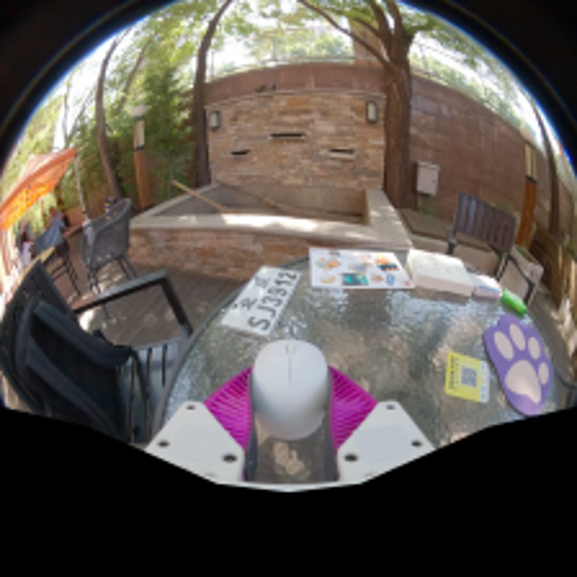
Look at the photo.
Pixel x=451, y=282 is 0.022 m above the work surface.
